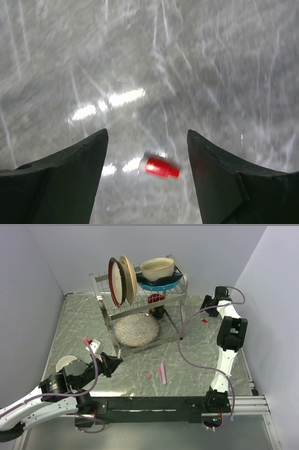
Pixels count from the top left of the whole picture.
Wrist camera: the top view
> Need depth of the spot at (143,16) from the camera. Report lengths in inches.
6.3 inches
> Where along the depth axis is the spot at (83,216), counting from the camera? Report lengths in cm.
9.9 centimeters
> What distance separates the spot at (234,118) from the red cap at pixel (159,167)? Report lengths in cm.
8.6 centimeters
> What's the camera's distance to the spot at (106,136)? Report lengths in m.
0.147 meters
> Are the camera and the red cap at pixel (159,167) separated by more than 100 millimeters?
yes
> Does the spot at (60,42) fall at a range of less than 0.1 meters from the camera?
no
